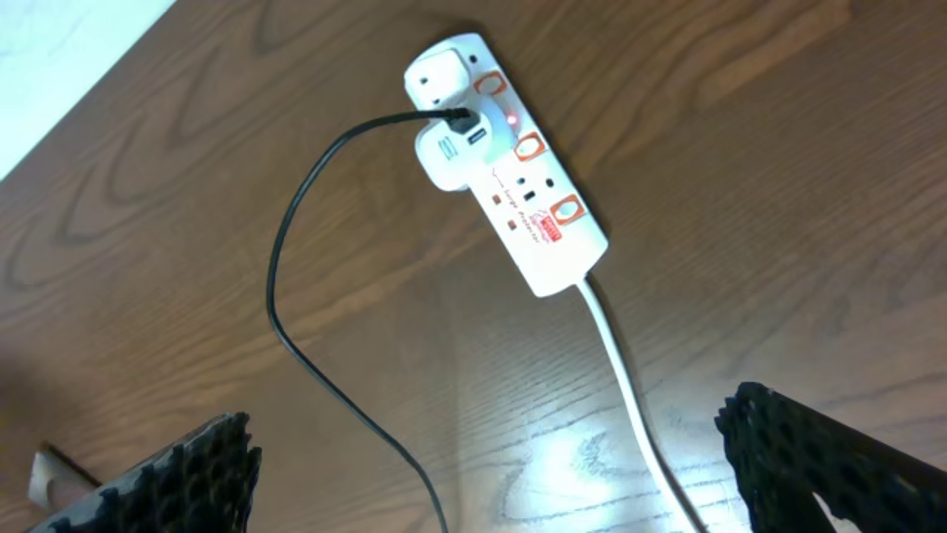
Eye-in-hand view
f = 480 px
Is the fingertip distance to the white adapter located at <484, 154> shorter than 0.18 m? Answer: No.
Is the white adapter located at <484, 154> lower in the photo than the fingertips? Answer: No.
